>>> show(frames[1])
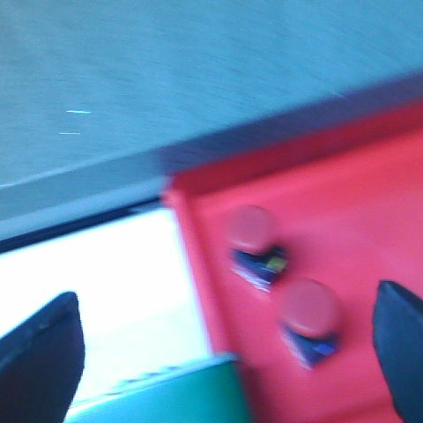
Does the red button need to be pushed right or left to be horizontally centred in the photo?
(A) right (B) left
B
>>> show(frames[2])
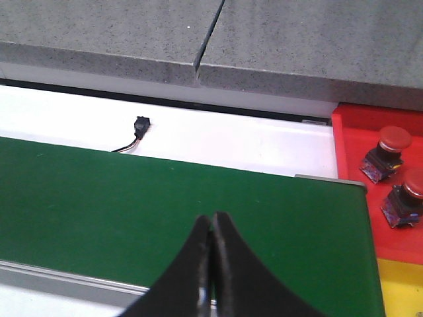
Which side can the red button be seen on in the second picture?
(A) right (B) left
A
